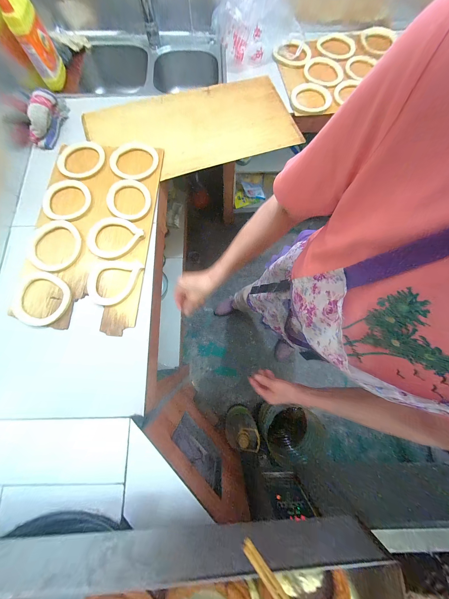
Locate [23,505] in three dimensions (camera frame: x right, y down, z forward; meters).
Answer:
(-0.513, 0.524, 0.502)

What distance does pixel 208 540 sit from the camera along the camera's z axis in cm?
42.8

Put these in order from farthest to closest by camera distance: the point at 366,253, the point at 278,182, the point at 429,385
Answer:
1. the point at 278,182
2. the point at 429,385
3. the point at 366,253

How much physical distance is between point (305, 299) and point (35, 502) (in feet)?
2.711

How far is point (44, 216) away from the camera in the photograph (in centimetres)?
69.2

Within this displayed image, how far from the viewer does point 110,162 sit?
2.377ft

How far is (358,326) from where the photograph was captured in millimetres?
236

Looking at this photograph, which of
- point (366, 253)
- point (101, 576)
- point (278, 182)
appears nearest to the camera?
point (366, 253)

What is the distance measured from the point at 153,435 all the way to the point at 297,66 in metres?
1.598

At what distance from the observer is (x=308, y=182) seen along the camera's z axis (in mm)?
238

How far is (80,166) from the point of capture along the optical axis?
743 mm

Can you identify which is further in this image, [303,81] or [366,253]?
[303,81]

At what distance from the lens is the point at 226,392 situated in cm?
128.0

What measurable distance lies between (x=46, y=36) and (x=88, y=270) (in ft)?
3.602

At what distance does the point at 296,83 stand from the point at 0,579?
5.538 ft

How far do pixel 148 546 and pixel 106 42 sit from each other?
1.917m

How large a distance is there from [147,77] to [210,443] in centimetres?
192.6

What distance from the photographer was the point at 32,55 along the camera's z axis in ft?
2.499

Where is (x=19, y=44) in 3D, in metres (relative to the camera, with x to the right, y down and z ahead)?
(-0.769, -0.959, 0.741)

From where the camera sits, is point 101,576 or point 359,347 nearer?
point 359,347

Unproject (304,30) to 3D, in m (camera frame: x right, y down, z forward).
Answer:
(0.375, -1.255, 0.921)

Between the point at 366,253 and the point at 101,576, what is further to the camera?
the point at 101,576

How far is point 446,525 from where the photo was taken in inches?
18.32
